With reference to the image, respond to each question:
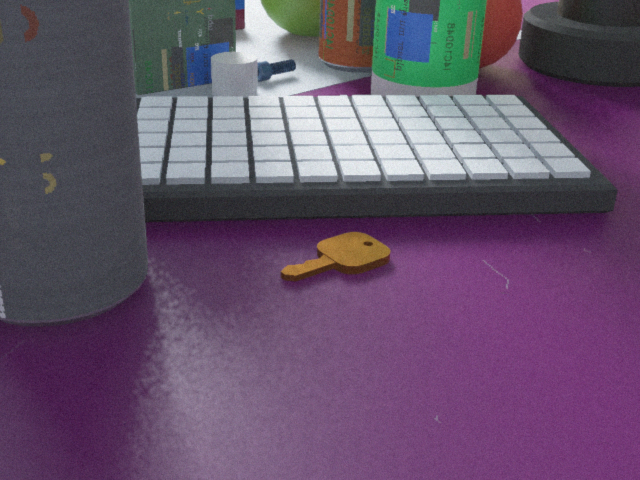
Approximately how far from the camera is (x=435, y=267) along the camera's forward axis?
1.080 ft

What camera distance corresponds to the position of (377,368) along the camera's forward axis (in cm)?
26.9

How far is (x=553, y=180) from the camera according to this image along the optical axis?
1.224 feet

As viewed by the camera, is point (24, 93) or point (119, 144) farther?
point (119, 144)

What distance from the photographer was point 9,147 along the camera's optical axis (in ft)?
0.82

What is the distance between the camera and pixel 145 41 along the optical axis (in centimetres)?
49.6

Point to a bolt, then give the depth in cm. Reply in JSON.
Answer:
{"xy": [274, 69], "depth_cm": 54.1}

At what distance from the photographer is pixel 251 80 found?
50.5 cm

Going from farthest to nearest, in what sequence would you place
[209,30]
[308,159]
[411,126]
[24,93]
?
[209,30] → [411,126] → [308,159] → [24,93]

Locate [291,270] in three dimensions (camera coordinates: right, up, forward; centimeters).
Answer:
(-1.1, -1.2, 31.7)

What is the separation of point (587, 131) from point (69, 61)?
320 mm

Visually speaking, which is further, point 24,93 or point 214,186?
point 214,186

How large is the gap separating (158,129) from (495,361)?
0.21 metres

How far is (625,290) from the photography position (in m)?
0.32

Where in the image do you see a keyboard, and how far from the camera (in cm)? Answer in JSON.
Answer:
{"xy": [358, 158], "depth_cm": 38.2}

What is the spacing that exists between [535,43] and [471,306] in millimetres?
322

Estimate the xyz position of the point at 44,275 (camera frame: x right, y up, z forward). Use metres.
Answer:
(-0.089, -0.011, 0.272)

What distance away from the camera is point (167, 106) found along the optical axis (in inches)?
17.30

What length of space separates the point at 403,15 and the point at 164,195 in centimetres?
20.1
